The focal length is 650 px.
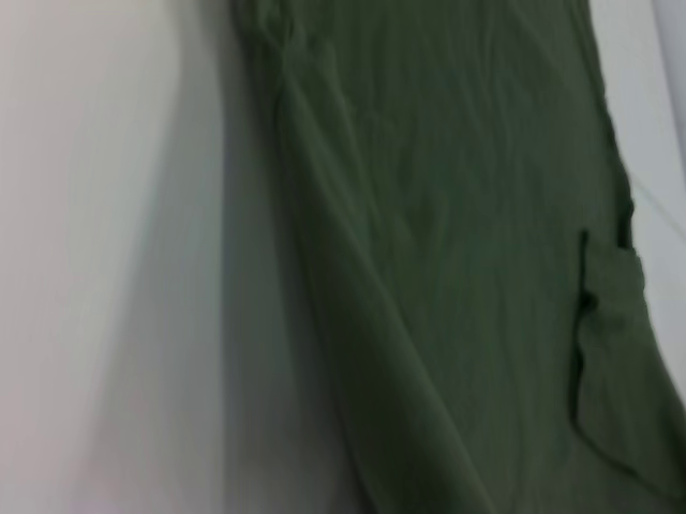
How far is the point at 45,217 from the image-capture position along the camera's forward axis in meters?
0.173

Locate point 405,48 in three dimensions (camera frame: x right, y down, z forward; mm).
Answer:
(38, -114, 352)

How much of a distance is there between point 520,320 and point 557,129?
0.660 ft

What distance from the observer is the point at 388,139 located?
318 millimetres

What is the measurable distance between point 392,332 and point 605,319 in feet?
0.976

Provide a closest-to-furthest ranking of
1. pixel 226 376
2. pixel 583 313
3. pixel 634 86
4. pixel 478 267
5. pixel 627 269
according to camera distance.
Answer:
pixel 226 376
pixel 478 267
pixel 583 313
pixel 627 269
pixel 634 86

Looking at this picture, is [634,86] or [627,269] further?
[634,86]

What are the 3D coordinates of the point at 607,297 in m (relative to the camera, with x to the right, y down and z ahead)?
(0.213, 0.028, 0.516)

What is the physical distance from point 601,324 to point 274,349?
1.143 feet

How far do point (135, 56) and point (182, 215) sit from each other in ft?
0.171

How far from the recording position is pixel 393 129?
325 mm

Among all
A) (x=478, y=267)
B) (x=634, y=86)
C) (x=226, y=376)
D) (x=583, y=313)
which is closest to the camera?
(x=226, y=376)

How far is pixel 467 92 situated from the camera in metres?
0.402

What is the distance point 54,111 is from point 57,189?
0.022 metres

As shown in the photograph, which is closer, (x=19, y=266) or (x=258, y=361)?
(x=19, y=266)

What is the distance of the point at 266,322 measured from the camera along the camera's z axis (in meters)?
0.229

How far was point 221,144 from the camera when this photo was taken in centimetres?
22.9

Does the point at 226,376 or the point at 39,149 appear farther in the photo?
the point at 226,376

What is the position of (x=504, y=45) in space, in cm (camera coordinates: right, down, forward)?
(12.0, -15.3, 46.7)

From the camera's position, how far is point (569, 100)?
556mm

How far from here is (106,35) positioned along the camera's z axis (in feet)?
0.659

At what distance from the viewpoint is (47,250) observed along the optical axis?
172 millimetres

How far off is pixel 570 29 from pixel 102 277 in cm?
55.4
